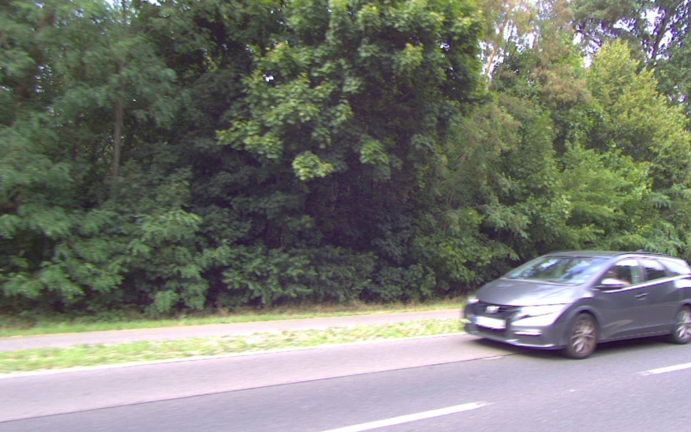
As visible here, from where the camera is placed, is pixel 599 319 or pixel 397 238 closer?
pixel 599 319

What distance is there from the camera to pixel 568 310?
7432mm

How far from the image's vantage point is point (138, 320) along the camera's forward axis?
10.2 metres

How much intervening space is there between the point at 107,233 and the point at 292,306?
17.0ft

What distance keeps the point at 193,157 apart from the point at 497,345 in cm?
1175

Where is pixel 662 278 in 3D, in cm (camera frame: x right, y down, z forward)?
(570, 109, 937)

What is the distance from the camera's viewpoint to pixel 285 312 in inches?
492

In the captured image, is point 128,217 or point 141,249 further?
point 128,217

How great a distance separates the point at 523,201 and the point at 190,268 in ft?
37.0

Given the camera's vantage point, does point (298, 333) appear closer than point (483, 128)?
Yes

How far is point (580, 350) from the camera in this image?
23.9 ft

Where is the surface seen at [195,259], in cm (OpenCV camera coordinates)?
(-431, 120, 1460)

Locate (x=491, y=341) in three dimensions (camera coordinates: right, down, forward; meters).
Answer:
(2.20, 1.83, 7.77)

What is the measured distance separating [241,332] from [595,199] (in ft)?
55.2

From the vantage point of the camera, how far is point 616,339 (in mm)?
7569

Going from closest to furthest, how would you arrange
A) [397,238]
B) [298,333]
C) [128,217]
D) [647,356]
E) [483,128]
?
[647,356] < [298,333] < [128,217] < [483,128] < [397,238]

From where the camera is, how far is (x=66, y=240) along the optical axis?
12272 millimetres

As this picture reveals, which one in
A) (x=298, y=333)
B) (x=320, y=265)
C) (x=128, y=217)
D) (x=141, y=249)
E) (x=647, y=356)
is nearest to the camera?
(x=647, y=356)

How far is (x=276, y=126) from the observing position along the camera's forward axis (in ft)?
39.8

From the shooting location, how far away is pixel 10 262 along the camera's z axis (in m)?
12.0

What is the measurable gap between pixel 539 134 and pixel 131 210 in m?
13.4

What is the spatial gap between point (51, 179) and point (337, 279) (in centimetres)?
803

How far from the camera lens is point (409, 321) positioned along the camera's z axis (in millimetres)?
9980
